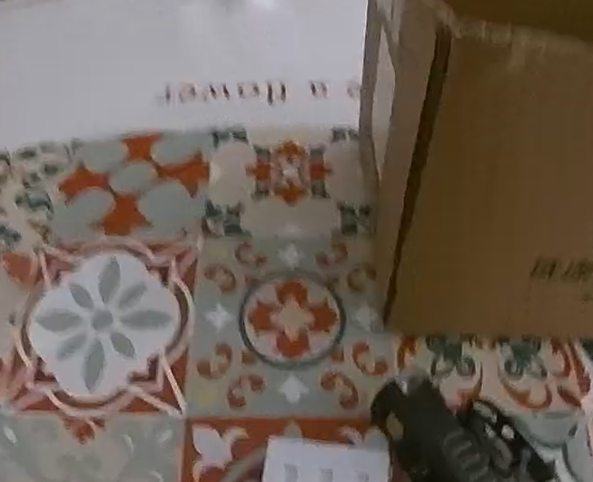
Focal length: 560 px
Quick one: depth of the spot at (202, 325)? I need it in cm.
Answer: The camera is 25.9cm from the spot at (202, 325).
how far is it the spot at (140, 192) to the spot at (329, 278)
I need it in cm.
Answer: Close to 12.3cm.
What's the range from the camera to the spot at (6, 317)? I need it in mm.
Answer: 261mm.
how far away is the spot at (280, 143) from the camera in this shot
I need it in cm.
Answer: 34.4cm from the camera.
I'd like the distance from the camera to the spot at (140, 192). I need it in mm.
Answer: About 318mm from the camera.
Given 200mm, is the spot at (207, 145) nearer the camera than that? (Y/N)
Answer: N
